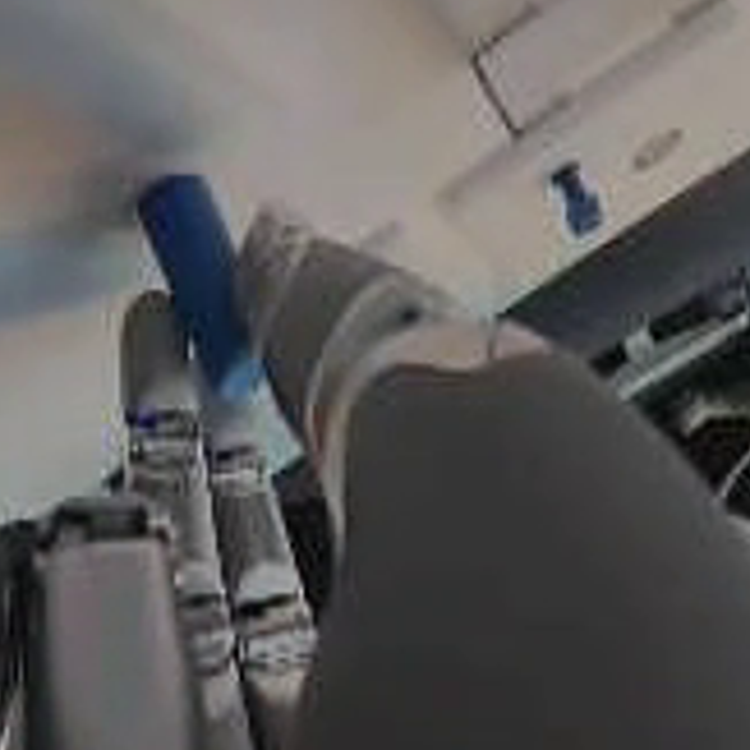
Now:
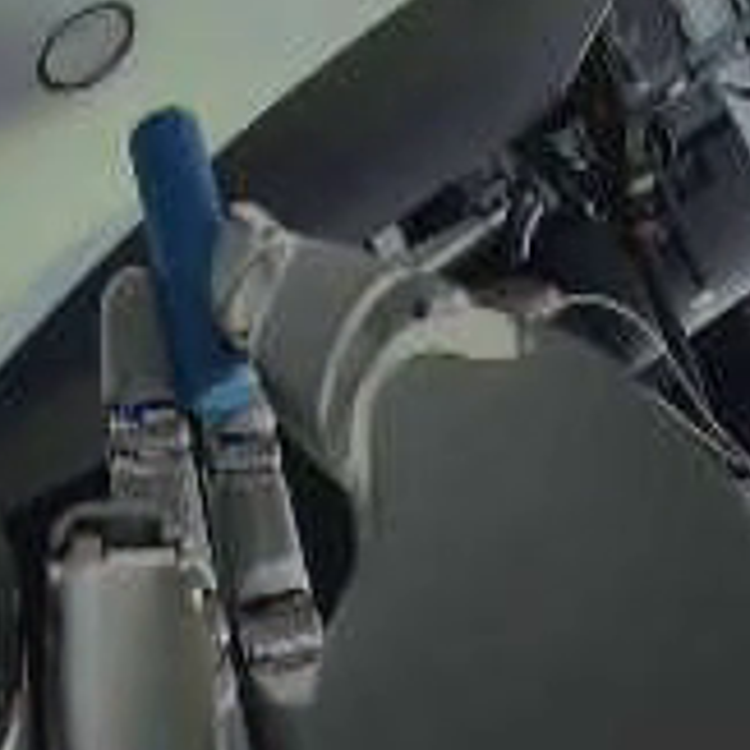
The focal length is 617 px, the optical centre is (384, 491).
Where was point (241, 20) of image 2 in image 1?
[699, 143]
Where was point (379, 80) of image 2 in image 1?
[729, 186]
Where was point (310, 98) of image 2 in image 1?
[696, 193]
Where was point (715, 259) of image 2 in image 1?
out of view
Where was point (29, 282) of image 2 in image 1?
[535, 273]
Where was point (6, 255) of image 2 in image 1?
[547, 248]
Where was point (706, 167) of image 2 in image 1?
out of view
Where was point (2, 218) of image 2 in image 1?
[564, 223]
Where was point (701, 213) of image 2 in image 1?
out of view
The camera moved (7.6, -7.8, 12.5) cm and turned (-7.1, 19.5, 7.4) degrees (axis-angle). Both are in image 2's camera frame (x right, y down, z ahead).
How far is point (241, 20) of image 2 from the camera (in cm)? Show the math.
Same point in image 1: (699, 143)
Lens distortion: too large to triangulate
Depth ≈ 14.1 cm
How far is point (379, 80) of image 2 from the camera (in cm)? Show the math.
Same point in image 1: (729, 186)
Lens distortion: too large to triangulate
Depth ≈ 24.7 cm
